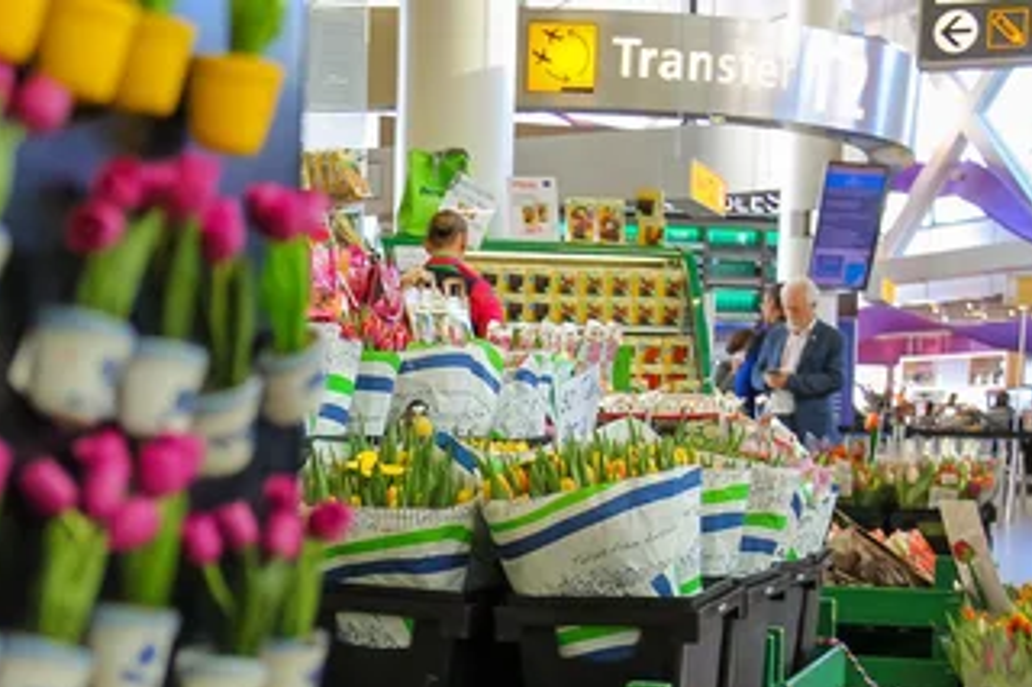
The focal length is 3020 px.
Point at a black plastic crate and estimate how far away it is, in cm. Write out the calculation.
Position in the image: (624, 662)
Endpoints: (524, 678), (727, 640)
Apparent span = √((727 − 524)² + (678 − 640)²) = 207 px
Physical span ≈ 34.0 cm
Distance from the camera = focal length × physical span ÷ apparent span = 3020 × 34.0 ÷ 207 = 496.0 cm
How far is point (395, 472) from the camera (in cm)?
504.1
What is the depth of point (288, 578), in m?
2.975
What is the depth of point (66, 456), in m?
2.809
